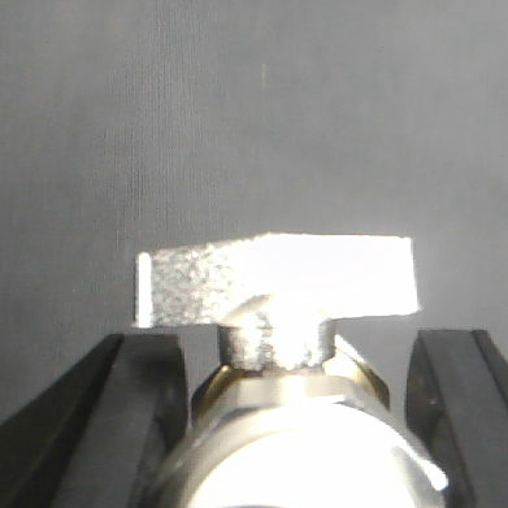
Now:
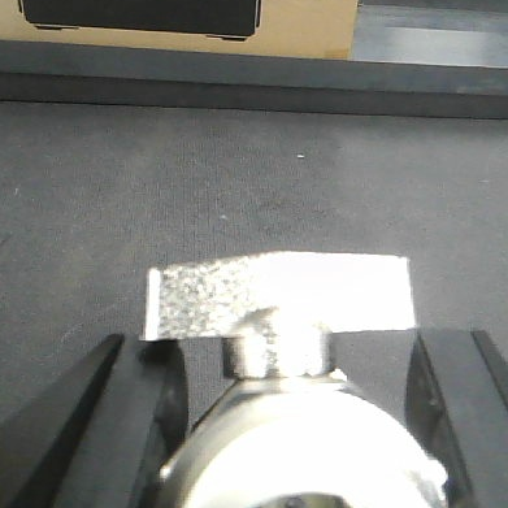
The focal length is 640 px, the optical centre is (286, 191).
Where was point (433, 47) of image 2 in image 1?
out of view
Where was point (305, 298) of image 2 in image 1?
moved
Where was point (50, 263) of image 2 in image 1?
[45, 23]
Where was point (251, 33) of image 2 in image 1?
out of view
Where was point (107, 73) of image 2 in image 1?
out of view
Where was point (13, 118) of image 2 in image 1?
out of view
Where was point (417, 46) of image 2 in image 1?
out of view
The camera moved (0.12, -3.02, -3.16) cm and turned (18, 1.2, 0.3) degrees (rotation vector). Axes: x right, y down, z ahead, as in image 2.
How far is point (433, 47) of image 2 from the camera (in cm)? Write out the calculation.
In image 1: out of view, so can't triangulate
Estimated depth ~ 83.3 cm
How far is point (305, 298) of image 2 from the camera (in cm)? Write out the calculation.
In image 1: it moved, so can't triangulate
Estimated depth ~ 10.2 cm
